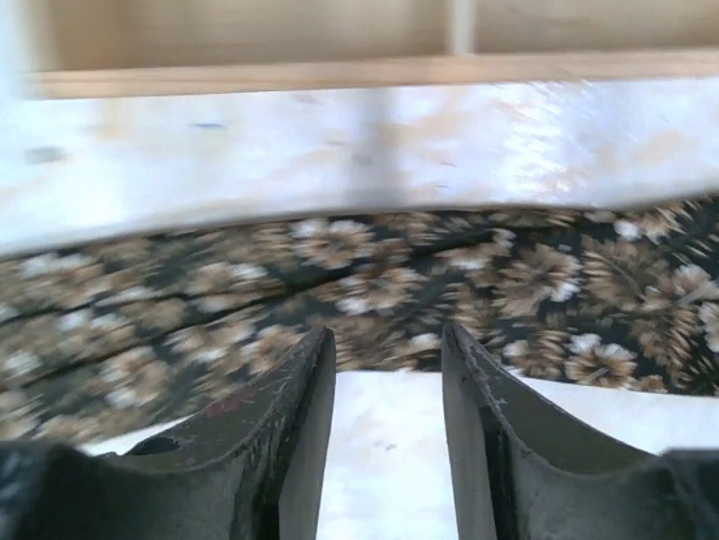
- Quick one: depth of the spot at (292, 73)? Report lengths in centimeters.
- 14.1 cm
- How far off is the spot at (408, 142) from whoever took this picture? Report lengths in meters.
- 0.193 m
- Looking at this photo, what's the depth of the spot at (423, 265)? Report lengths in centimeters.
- 20.2 cm
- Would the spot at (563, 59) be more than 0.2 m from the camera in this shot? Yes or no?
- no
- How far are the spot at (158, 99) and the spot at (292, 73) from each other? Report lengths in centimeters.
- 7.4 cm
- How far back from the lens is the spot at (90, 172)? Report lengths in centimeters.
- 20.5 cm
